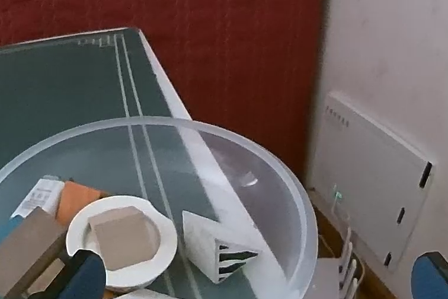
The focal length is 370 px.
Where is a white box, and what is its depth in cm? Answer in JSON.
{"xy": [217, 251], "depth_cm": 19.2}
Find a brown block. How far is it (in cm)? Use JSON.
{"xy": [36, 240], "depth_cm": 17.8}
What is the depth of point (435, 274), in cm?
8.7
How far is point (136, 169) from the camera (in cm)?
29.9
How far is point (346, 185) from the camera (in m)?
1.02
